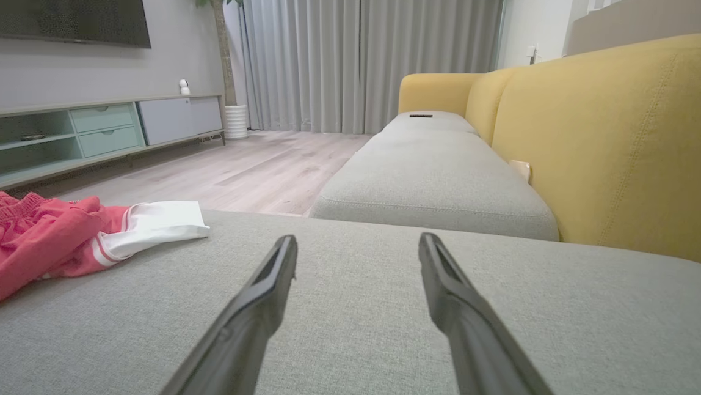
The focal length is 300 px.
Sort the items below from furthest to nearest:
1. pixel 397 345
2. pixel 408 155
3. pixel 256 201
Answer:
pixel 256 201 > pixel 408 155 > pixel 397 345

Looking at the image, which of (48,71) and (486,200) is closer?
(486,200)

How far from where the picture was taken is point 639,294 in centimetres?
30.3

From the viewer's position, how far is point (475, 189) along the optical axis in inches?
27.63

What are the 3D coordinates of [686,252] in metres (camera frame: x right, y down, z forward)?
(0.594, 0.095, 0.492)

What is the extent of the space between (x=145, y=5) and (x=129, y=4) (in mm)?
245

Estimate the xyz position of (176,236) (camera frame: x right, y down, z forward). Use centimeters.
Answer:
(-23.0, 5.2, 39.5)

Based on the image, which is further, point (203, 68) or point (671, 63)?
point (203, 68)

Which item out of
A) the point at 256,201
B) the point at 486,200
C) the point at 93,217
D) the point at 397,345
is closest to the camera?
the point at 397,345

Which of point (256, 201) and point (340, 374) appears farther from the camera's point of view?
point (256, 201)

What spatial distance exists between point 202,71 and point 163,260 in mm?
3577

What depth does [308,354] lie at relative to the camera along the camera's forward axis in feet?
0.760

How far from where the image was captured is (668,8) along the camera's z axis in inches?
32.51

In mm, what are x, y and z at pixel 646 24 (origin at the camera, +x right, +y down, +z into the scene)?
(938, -551, 925)

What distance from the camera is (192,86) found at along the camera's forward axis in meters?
3.214

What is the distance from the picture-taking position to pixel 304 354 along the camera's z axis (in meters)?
0.232

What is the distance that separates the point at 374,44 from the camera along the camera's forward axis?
3.628 meters

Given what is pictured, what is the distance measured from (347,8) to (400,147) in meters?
3.182

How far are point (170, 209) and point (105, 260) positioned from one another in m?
0.120

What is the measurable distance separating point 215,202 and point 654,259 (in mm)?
1697

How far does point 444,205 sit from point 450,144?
0.569m

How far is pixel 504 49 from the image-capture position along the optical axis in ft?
9.605

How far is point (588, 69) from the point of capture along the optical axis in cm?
68.4
